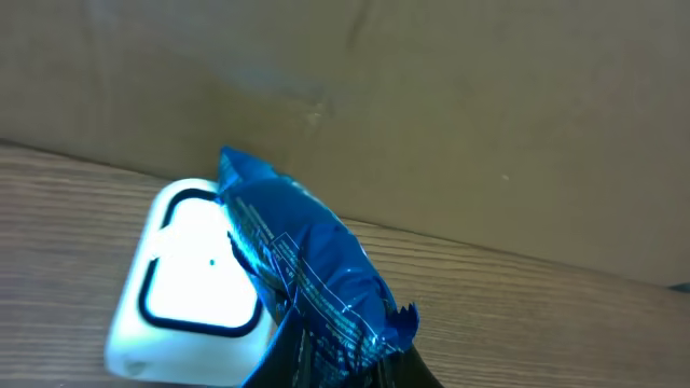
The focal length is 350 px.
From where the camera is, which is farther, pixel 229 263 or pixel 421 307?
pixel 421 307

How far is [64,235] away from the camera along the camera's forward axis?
0.259 meters

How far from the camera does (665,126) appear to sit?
0.264 m

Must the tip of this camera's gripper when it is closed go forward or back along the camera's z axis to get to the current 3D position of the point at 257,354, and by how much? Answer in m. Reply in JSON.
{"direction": "forward", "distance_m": 0.119}

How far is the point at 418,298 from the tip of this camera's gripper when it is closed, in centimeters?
27.9

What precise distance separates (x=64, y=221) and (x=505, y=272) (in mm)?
442

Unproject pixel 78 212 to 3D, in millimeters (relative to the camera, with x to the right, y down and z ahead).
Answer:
(-206, 16, 271)

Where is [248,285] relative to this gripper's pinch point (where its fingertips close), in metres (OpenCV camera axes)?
(-0.059, 0.023, 0.125)

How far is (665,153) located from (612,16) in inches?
6.43

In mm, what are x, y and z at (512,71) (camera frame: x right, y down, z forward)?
(111, -79, 226)

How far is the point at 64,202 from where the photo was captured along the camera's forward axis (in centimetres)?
27.1

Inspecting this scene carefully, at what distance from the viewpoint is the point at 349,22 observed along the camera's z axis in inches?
7.88

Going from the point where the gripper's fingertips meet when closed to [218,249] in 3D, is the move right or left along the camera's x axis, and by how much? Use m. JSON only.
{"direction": "left", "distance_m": 0.077}

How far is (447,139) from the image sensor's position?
10.94 inches

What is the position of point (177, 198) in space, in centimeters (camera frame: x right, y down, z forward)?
(-10.2, 0.4, 21.7)

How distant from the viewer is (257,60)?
0.221 m

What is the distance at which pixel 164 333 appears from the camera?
0.198m

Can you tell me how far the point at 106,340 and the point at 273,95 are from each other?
0.668ft

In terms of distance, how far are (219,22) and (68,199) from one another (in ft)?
0.631

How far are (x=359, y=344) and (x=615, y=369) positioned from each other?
49.8 cm

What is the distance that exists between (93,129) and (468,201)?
33.5 cm

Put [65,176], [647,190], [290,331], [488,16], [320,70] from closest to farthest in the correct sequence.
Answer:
1. [290,331]
2. [488,16]
3. [320,70]
4. [65,176]
5. [647,190]

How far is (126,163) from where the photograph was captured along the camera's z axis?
0.303 metres

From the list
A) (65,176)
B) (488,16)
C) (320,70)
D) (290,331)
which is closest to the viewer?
(290,331)

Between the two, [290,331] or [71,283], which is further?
[71,283]

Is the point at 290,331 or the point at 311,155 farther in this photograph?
the point at 311,155

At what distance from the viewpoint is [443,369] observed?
324mm
